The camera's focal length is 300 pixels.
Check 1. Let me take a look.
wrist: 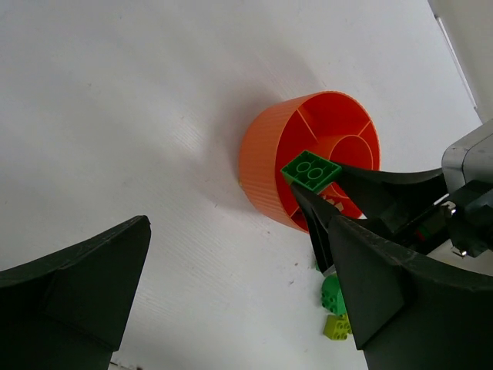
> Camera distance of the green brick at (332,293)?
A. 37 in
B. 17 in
B
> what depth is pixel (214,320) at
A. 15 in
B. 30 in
A
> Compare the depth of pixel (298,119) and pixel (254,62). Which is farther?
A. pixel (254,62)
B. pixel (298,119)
A
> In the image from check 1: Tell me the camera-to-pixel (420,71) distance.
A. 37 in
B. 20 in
B
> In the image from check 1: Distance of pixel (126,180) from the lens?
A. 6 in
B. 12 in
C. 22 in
B
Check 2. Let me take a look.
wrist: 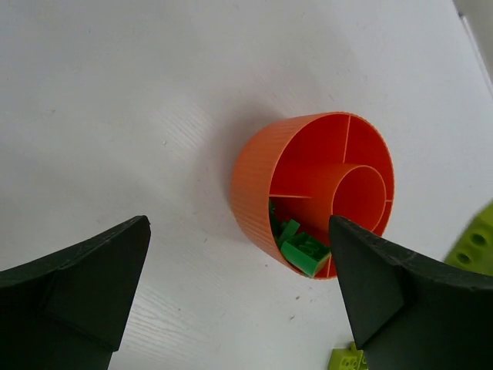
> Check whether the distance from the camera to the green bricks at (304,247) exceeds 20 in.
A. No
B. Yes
A
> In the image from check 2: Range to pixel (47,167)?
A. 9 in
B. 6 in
A
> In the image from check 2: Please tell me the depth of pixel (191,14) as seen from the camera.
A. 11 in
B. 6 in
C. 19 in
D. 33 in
A
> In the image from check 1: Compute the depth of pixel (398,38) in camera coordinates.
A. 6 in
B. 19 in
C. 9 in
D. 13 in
B
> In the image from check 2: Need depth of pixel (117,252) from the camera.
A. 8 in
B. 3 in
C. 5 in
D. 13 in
C
